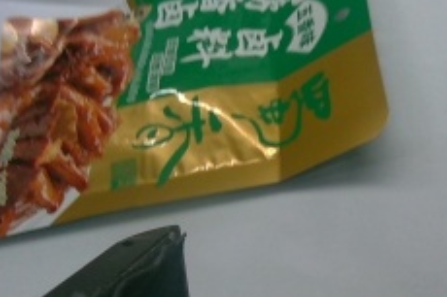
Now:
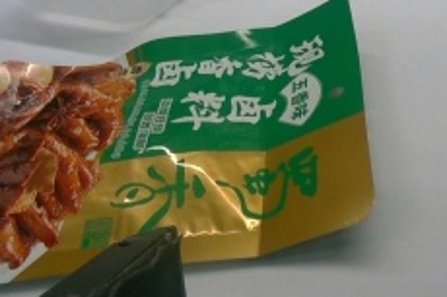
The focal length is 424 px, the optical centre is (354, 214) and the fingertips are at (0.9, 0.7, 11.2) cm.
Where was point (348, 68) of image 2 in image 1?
out of view
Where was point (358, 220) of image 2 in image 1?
[374, 136]
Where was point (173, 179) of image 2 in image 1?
[190, 117]
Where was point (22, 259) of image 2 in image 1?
[58, 204]
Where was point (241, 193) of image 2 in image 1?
[257, 123]
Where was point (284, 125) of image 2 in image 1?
[293, 54]
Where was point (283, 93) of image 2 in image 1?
[288, 22]
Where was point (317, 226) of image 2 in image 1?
[334, 147]
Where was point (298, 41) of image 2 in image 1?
out of view
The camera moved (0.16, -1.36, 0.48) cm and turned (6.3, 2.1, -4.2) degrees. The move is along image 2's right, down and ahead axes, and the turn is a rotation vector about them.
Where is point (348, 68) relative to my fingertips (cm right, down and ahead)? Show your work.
Match in image 1: out of view, so can't triangulate
Depth by eye: about 21.5 cm
Right of the camera = (x - centre x) * depth / focal length = (348 - 354) * 21.5 / 424 = -0.3 cm
Down from the camera = (y - centre y) * depth / focal length = (68 - 214) * 21.5 / 424 = -7.4 cm
Offset = (right, down, depth) - fingertips = (-0.3, -7.4, 21.5) - (0.9, 0.7, 11.2) = (-1.2, -8.1, 10.3) cm
Between the fingers? no
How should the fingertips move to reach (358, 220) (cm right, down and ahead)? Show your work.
Match in image 1: (374, 136)
Lens distortion: small
With the camera's turn undone = (374, 136) rotated by (-6.3, -2.1, 4.2) degrees = (362, 185)
Shift in y = 185 - 220 = -35 px
Pixels from centre = 185 - 214 = -29 px
Depth = (focal length * move down - pixels from centre * move ahead) / shift = (424 * (-1.36) - (-29) * 0.48) / (-35) = (-576.64 - (-13.92)) / (-35) = -562.72 / (-35) = 16.1 cm
Right of the camera = (x - centre x) * depth / focal length = (358 - 354) * 16.1 / 424 = 0.2 cm
Down from the camera = (y - centre y) * depth / focal length = (220 - 214) * 16.1 / 424 = 0.2 cm
Offset = (right, down, depth) - fingertips = (0.2, 0.2, 16.1) - (0.9, 0.7, 11.2) = (-0.7, -0.5, 4.9) cm
Between the fingers? no
